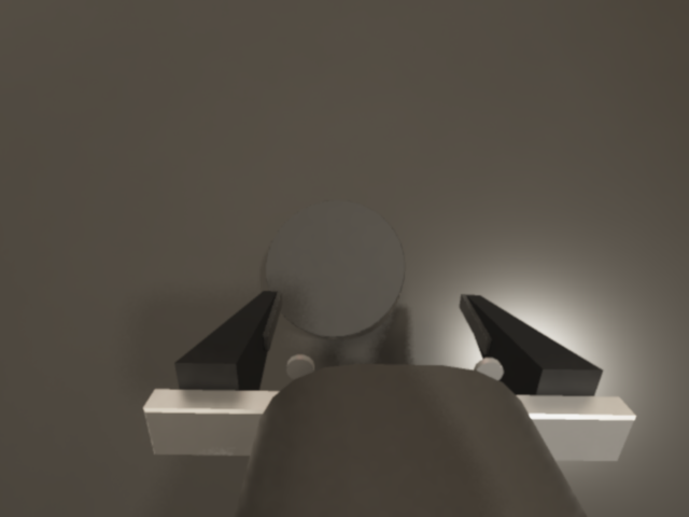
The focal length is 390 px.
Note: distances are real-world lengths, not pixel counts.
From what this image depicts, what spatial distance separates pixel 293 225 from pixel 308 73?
0.101m

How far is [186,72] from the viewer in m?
0.223

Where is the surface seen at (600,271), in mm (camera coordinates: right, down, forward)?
(115, 6, 176)

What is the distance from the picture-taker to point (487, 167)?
193mm

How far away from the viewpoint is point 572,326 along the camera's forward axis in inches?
6.76

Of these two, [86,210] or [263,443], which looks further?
[86,210]

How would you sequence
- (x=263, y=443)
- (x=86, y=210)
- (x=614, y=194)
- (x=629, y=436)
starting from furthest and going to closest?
(x=86, y=210), (x=614, y=194), (x=629, y=436), (x=263, y=443)

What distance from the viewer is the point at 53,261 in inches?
8.00

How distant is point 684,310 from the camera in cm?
16.9

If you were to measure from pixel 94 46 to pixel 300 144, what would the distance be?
0.146m

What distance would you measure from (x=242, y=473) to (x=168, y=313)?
8.1cm

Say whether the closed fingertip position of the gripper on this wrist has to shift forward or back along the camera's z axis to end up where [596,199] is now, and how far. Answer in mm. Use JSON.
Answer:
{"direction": "forward", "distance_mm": 56}

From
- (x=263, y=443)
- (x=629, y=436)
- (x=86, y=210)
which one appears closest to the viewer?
(x=263, y=443)

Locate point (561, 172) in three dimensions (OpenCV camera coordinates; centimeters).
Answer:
(10.5, -4.1, 18.8)

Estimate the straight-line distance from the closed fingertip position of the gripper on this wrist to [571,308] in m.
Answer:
0.103

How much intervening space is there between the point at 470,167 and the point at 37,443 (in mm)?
244

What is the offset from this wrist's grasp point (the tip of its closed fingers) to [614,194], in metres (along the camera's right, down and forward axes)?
(0.118, -0.043, 0.056)

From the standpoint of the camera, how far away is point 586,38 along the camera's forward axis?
204 mm

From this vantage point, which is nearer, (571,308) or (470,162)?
(571,308)

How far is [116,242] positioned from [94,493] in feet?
0.382

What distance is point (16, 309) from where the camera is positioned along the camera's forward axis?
199 mm

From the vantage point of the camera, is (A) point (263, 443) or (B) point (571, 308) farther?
(B) point (571, 308)

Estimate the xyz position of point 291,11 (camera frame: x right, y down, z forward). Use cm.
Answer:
(-3.1, -14.3, 22.6)

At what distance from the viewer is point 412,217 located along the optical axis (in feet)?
0.624

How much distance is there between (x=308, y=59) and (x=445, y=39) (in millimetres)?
75

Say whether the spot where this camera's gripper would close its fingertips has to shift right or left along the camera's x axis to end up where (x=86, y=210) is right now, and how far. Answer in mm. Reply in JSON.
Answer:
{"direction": "left", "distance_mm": 146}

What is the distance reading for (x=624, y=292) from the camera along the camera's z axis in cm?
17.3
